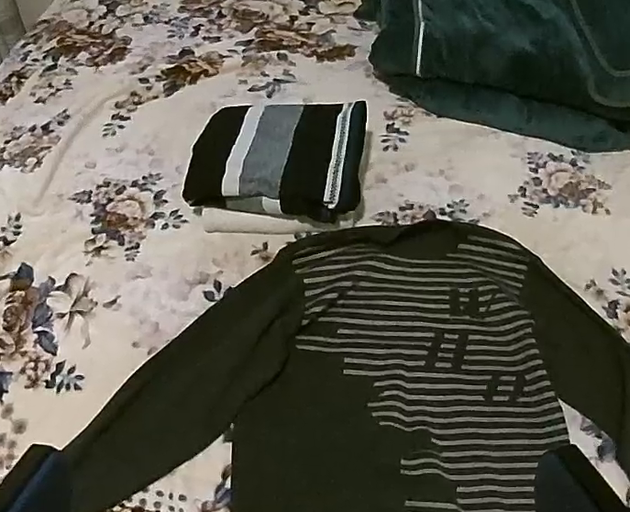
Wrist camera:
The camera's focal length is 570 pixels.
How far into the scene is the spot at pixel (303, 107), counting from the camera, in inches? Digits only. 38.5
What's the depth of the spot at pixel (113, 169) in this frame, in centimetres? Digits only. 103.0
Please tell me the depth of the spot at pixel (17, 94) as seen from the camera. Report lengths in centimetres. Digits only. 120.7
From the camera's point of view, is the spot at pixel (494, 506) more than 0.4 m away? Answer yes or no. yes
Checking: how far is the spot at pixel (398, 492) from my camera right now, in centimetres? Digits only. 66.2
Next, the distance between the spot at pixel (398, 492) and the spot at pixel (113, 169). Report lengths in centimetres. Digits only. 77.4
